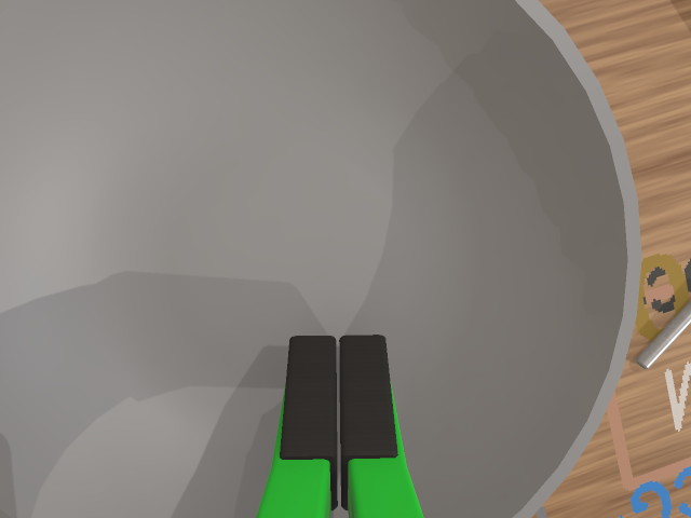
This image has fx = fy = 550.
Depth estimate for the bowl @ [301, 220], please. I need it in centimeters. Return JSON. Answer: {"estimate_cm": 12.4}
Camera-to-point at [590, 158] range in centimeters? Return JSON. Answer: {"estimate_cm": 10.7}
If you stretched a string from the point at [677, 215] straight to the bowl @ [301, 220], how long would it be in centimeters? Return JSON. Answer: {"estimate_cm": 9.8}
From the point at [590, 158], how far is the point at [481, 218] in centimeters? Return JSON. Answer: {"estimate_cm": 2.7}
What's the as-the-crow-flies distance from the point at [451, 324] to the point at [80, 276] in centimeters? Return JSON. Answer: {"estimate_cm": 8.4}
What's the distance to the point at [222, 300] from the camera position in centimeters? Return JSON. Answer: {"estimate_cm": 12.5}
